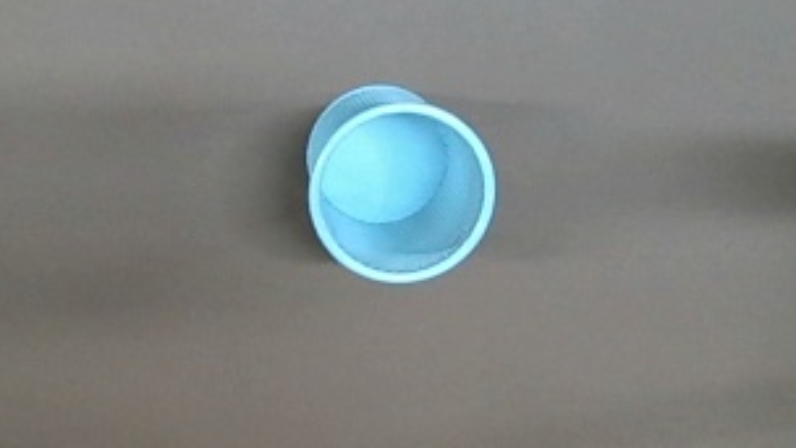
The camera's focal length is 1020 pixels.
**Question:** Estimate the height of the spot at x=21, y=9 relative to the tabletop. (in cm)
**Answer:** 0.0

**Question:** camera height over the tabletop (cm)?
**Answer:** 57.9

